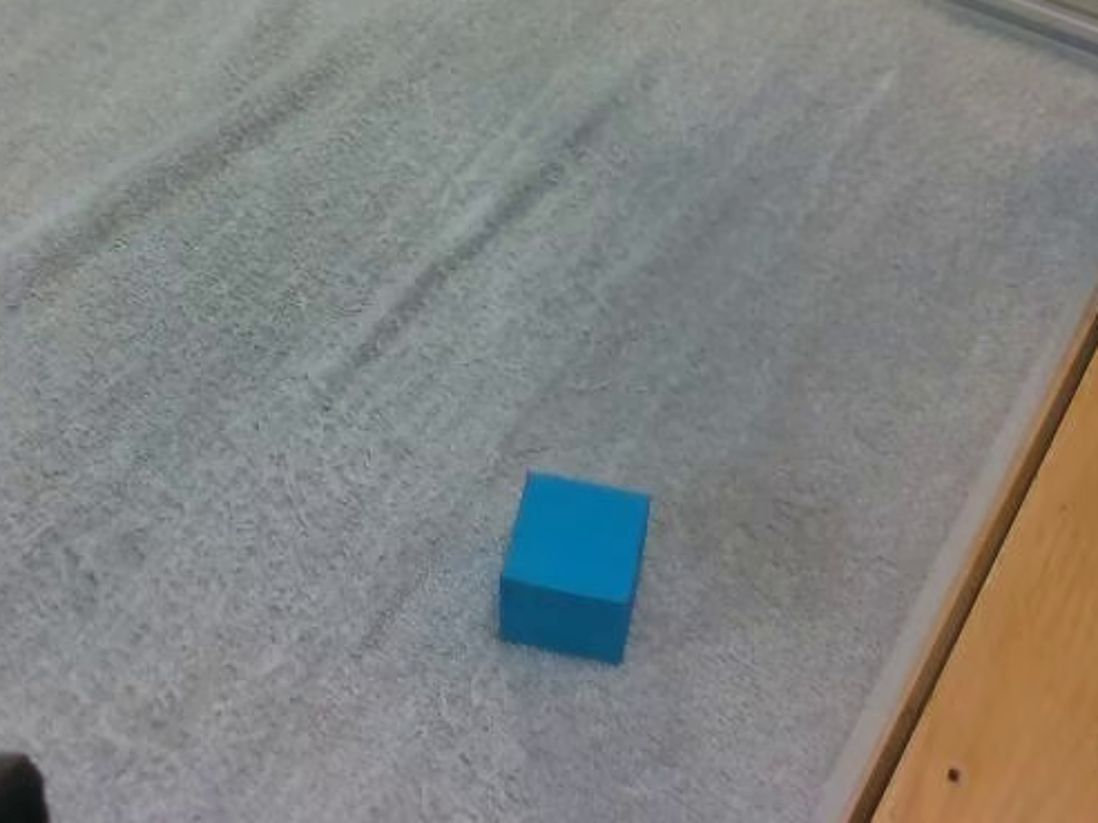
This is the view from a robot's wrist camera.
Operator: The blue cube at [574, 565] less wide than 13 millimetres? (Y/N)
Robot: N
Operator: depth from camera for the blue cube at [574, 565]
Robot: 12.2 inches
